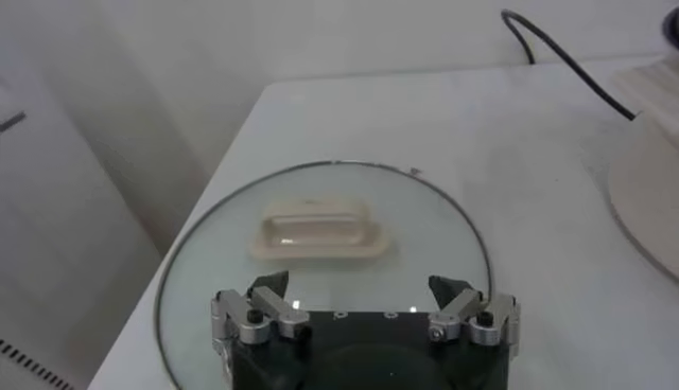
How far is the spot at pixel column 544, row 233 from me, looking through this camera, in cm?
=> 31.0
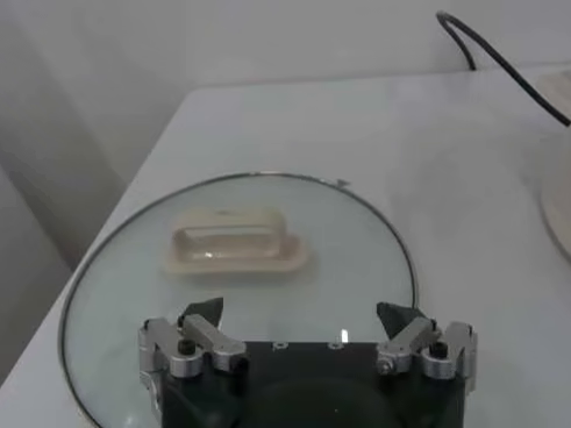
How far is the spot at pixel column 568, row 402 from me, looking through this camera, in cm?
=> 22.6
